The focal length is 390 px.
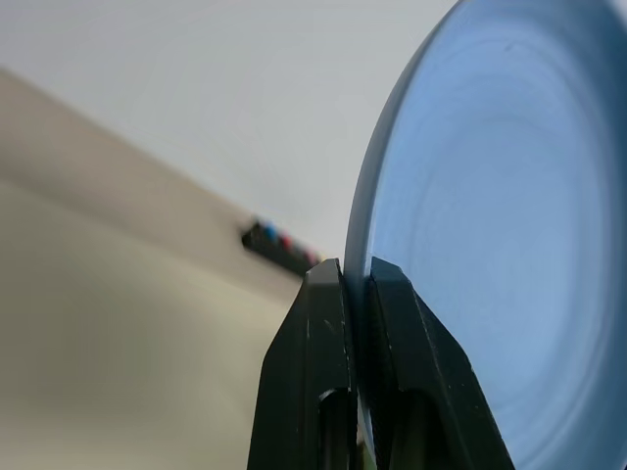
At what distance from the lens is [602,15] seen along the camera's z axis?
151mm

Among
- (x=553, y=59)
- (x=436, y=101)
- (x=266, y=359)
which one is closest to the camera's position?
(x=266, y=359)

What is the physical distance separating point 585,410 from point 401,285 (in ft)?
0.491

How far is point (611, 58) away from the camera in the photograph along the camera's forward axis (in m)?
0.164

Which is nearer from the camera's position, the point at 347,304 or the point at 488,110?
the point at 347,304

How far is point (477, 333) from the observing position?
0.137 meters

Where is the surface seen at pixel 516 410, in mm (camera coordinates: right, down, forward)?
(80, 68, 152)

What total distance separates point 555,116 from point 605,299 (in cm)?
9.6

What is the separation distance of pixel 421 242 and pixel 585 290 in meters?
0.117

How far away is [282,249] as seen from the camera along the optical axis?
24.82 inches

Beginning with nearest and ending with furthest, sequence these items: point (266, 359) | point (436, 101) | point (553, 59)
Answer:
point (266, 359) → point (436, 101) → point (553, 59)

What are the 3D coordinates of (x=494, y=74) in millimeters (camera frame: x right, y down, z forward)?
(64, -59, 136)

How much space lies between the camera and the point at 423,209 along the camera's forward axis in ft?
0.397

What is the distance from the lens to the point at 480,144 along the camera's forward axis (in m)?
0.136

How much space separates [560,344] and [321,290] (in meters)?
0.150

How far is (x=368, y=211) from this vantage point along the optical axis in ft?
0.268

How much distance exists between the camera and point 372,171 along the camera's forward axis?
0.276 ft

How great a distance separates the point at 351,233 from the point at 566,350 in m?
0.147

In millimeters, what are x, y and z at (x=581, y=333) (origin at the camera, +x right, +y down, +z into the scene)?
(125, 44, 179)

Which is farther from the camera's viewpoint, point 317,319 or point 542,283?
point 542,283

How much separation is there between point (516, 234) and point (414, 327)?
0.103m

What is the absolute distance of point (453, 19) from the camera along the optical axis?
11.1 cm

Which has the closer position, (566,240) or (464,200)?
(464,200)
